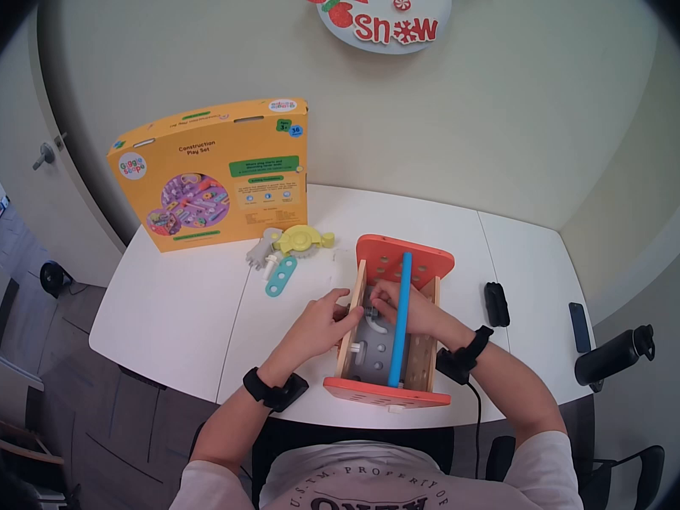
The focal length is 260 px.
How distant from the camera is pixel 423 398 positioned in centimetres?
28.1

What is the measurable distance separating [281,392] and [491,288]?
513 mm

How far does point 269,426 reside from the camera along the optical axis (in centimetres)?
48.0

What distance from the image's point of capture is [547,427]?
0.694ft

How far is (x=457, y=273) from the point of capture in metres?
0.601

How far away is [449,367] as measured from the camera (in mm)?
353

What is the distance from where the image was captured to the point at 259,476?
1.415 ft

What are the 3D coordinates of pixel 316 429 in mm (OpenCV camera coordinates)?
(-49, 355, 447)

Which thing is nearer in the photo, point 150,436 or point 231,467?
point 231,467

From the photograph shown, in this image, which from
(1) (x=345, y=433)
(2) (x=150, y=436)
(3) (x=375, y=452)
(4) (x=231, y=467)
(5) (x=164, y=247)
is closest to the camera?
(4) (x=231, y=467)

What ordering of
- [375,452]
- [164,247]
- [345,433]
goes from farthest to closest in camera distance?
[164,247] > [345,433] > [375,452]

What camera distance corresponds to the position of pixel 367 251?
0.458 meters

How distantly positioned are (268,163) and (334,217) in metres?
0.243

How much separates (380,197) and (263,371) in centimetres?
49.9

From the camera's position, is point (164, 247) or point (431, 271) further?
point (164, 247)

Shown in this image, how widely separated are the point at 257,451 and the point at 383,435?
305 millimetres

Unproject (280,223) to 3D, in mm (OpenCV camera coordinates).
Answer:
(-136, -72, 584)

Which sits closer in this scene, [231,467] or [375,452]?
[231,467]

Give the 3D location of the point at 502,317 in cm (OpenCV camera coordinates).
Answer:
(37.8, 14.3, 51.1)

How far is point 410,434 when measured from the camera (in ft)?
1.527

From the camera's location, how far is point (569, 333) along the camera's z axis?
0.529 m

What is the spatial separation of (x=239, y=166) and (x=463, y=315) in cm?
56.4

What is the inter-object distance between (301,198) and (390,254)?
0.228 meters
